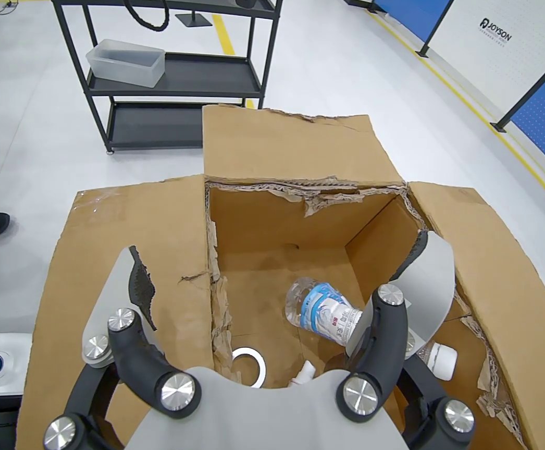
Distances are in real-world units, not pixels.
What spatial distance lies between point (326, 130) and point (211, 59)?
4.248ft

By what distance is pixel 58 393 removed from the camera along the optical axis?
0.15 metres

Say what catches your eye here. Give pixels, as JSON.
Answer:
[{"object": "clear plastic water bottle", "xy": [324, 314]}]

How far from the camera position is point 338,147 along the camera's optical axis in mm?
311

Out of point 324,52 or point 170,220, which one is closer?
point 170,220

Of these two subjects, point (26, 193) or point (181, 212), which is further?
point (26, 193)

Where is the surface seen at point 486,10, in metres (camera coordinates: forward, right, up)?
(2.190, 2.089, 2.096)

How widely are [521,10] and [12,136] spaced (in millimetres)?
3884

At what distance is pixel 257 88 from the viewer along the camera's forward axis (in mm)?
1250

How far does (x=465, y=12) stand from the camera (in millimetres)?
2366

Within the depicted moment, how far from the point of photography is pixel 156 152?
1.32 m

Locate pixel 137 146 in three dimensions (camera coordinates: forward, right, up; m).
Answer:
(1.258, -0.686, 0.384)

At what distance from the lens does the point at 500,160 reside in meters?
2.01

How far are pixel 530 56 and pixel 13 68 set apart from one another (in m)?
3.95

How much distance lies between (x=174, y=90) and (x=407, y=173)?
1462mm

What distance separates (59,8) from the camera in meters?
0.72

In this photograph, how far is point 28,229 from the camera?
979 mm

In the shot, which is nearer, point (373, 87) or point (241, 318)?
point (241, 318)
